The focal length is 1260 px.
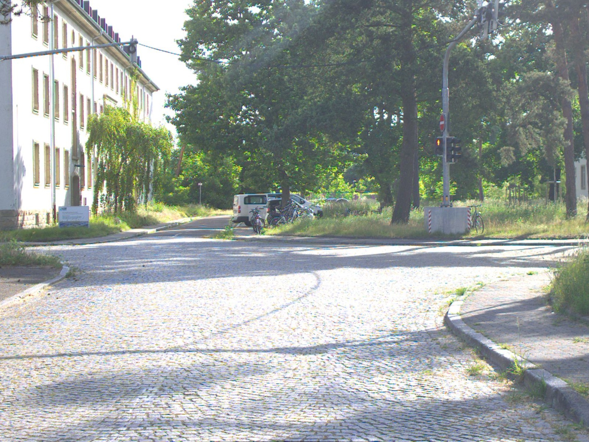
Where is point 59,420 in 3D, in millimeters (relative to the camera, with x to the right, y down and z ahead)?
(-1610, 1358, 8637)

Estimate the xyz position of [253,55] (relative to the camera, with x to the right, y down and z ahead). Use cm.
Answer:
(-204, -818, 6264)

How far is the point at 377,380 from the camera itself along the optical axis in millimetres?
10696

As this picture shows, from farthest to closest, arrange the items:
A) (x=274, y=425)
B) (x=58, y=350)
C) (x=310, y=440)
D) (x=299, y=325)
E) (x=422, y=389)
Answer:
(x=299, y=325)
(x=58, y=350)
(x=422, y=389)
(x=274, y=425)
(x=310, y=440)

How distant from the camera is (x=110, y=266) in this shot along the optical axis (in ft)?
91.7

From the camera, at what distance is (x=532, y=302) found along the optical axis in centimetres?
1740

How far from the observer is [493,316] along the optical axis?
50.4ft

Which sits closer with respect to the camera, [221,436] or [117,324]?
[221,436]

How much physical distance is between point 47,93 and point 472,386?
5201 cm

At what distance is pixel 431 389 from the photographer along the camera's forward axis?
1011 centimetres

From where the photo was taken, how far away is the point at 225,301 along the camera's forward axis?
18165 mm

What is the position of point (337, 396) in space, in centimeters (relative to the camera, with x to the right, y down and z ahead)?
(33, 134, 970)

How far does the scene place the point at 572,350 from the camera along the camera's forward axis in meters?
11.8

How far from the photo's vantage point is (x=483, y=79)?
45962 mm

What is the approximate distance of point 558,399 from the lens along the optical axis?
9.46 metres

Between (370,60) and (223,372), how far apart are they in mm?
38074

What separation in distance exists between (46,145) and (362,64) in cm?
1890

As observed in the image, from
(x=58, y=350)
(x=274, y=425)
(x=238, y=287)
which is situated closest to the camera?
(x=274, y=425)

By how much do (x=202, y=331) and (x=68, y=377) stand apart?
11.6 feet

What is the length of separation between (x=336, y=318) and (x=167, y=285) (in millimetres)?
6273

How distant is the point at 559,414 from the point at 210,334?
5.53 meters

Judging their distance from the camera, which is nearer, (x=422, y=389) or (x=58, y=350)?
(x=422, y=389)

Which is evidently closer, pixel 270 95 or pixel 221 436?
pixel 221 436
